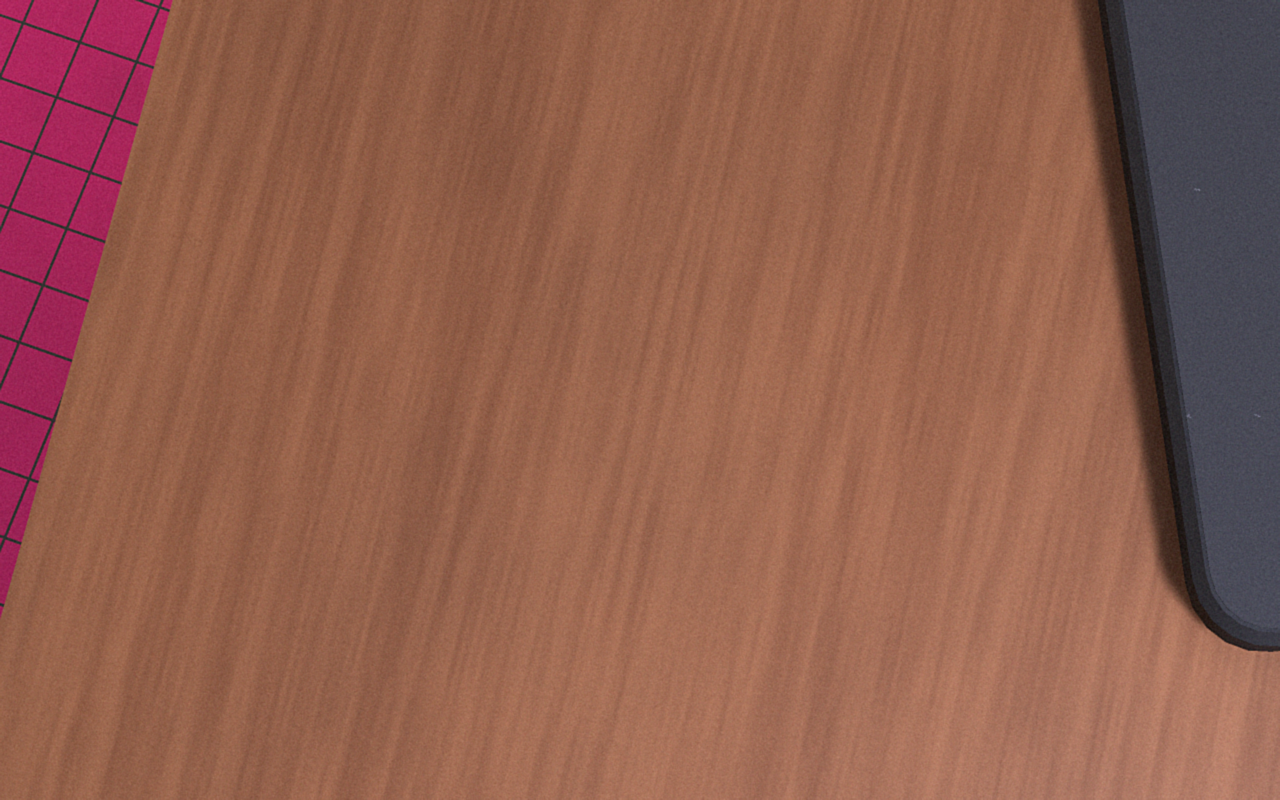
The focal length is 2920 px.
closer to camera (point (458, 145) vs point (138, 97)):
point (458, 145)
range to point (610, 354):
38.2 centimetres
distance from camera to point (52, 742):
37.1 centimetres
